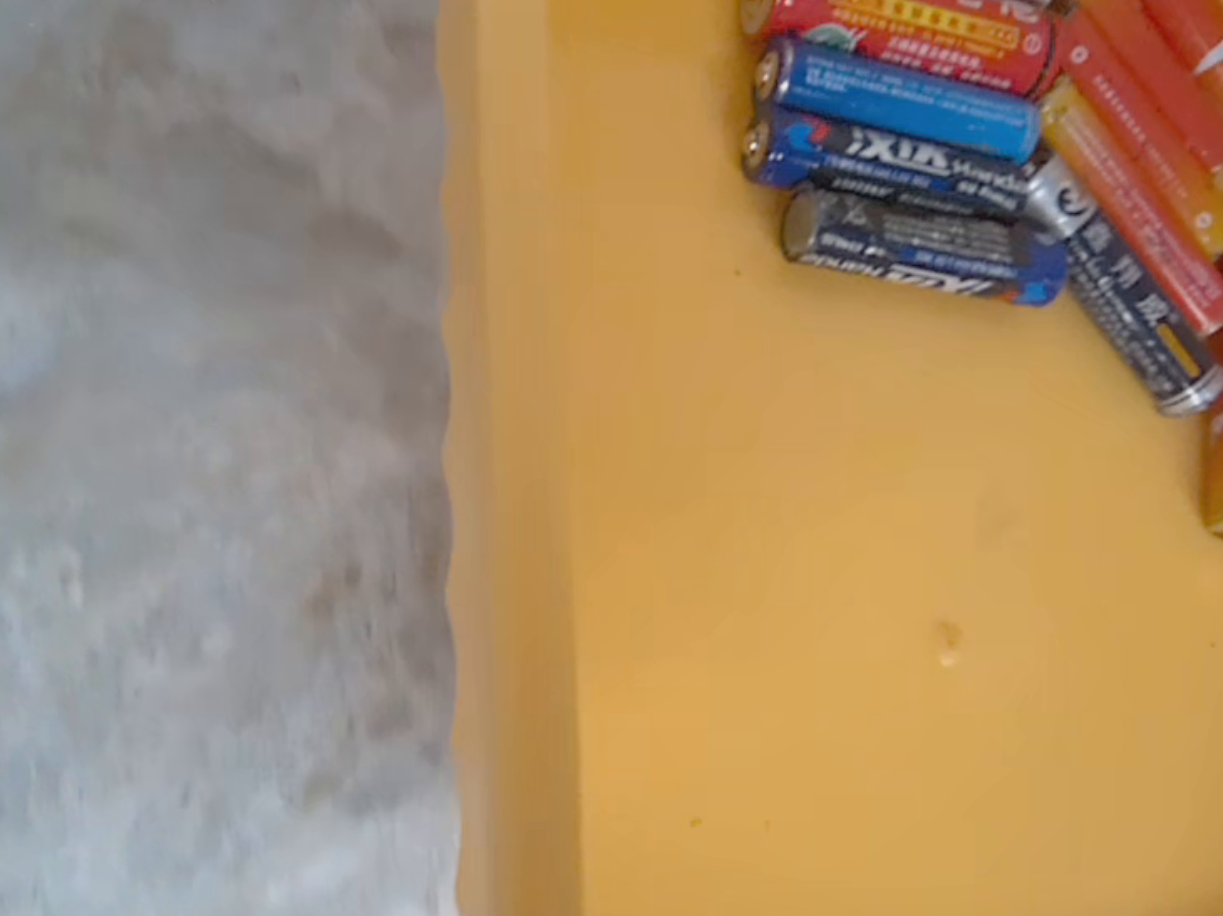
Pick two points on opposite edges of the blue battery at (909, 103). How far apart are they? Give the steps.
Actual size ≈ 5.2 cm
Opposite edges: (758, 64), (1040, 138)
Apparent size = √((1040 − 758)² + (138 − 64)²) = 292 px
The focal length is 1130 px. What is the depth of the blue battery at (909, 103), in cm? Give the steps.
Distance = focal length × actual size / apparent size = 1130 × 5.2 / 292 = 20.1 cm
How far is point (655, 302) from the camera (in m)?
0.186
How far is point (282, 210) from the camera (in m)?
0.195
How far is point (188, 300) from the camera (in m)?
0.193
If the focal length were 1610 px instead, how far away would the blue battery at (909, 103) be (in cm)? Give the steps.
Distance = focal length × actual size / apparent size = 1610 × 5.2 / 292 = 28.7 cm
